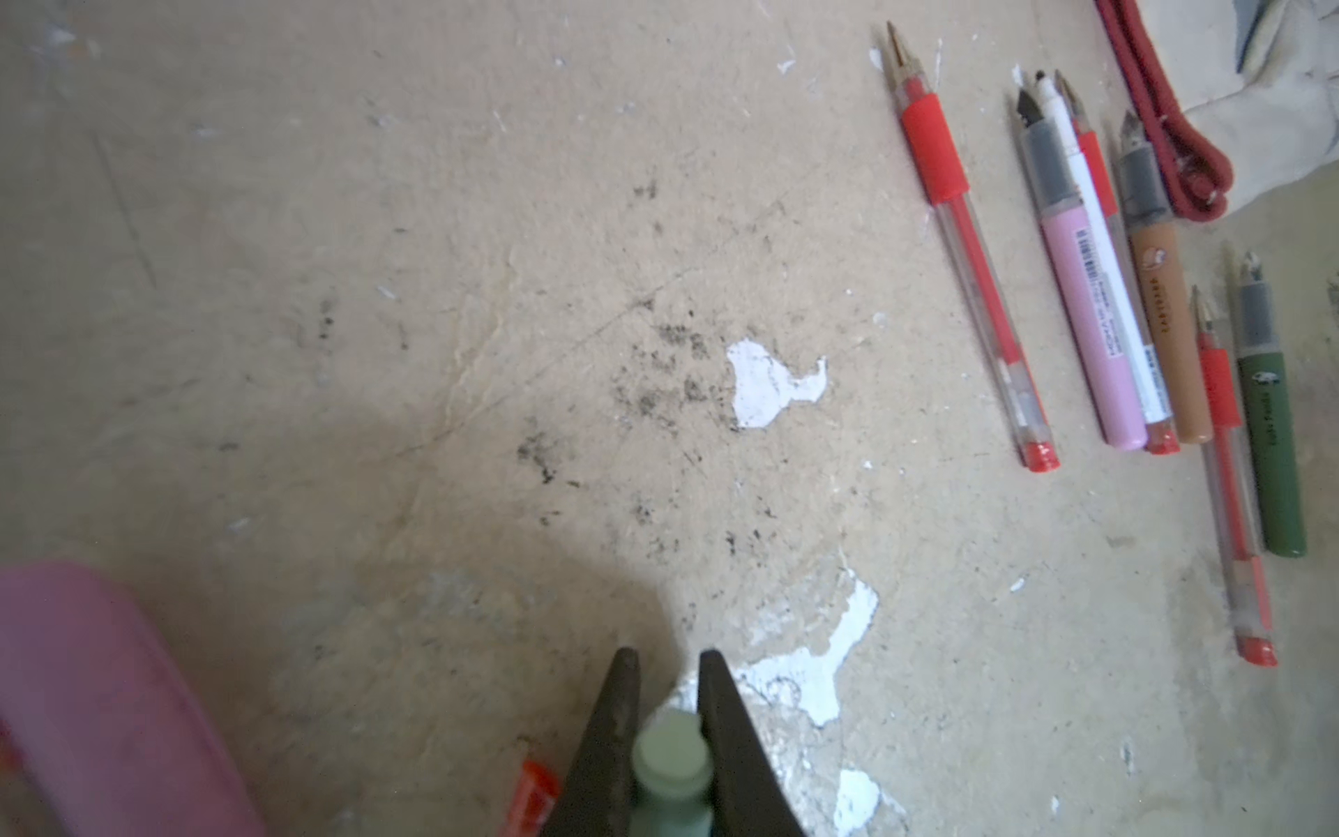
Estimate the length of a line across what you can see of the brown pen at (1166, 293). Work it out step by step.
Physical size ~ 12.7 cm
Opposite edges: (1127, 116), (1199, 443)
Size in pixels = sqrt((1199 - 1127)**2 + (443 - 116)**2) = 335 px
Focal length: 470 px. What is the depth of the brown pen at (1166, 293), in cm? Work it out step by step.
Distance = focal length * physical size / size in pixels = 470 * 12.7 / 335 = 17.8 cm
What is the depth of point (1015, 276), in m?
0.16
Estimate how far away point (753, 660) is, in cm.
10.9
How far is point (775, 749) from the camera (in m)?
0.11
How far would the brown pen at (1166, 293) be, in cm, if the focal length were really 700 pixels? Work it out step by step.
Distance = focal length * physical size / size in pixels = 700 * 12.7 / 335 = 26.5 cm
